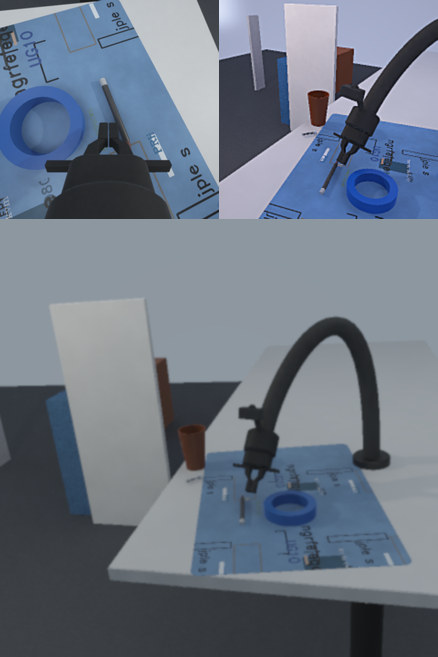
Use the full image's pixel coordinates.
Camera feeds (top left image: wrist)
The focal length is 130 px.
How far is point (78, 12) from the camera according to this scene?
23.7cm

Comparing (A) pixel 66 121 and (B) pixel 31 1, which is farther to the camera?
(B) pixel 31 1

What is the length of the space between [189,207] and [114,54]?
0.252m

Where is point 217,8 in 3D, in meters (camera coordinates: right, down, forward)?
(1.255, -1.173, 1.487)

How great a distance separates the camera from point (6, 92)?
0.647ft

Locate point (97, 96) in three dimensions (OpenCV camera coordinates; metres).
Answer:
(-0.019, -0.021, 0.202)

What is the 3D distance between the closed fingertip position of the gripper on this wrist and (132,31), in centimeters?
18.6

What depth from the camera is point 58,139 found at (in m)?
0.185

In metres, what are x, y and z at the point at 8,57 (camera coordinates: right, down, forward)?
(-0.167, -0.085, 0.211)

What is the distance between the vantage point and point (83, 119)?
179 millimetres

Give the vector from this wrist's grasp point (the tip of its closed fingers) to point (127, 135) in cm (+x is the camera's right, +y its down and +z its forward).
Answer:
(2.7, 1.6, 2.4)

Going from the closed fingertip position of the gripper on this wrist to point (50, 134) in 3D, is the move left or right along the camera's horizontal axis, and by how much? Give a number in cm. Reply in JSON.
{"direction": "left", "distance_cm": 8.4}

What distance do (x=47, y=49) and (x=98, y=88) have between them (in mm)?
111

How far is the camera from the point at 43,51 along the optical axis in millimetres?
216

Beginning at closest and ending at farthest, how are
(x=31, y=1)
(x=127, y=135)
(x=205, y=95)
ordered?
(x=127, y=135)
(x=205, y=95)
(x=31, y=1)

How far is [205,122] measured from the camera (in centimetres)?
20.0

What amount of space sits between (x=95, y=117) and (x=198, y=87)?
0.588ft

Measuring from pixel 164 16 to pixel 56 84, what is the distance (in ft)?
0.783

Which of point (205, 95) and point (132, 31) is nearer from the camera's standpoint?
point (205, 95)

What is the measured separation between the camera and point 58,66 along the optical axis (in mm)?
211

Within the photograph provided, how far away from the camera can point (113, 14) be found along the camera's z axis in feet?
0.786

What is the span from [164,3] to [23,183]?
1.274ft

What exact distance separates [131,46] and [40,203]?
0.897 feet

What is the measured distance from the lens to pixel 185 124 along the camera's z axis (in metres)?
0.198

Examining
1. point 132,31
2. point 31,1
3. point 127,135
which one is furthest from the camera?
point 31,1
